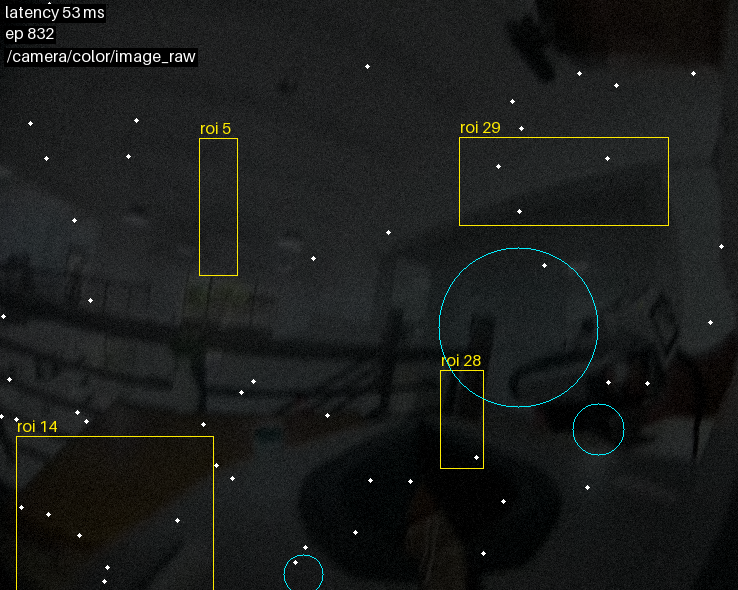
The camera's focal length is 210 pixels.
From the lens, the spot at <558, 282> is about 250 centimetres away.
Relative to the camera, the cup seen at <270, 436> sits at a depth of 60 centimetres.
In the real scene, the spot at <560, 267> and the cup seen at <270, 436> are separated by 385 centimetres, point to point.
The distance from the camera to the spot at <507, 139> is 146 centimetres.
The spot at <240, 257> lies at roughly 666 centimetres from the camera.
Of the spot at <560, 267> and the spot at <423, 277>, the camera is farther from the spot at <423, 277>.
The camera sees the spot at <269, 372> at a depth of 225 centimetres.
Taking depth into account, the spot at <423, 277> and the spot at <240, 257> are 573 centimetres apart.
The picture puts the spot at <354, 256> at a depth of 445 centimetres.
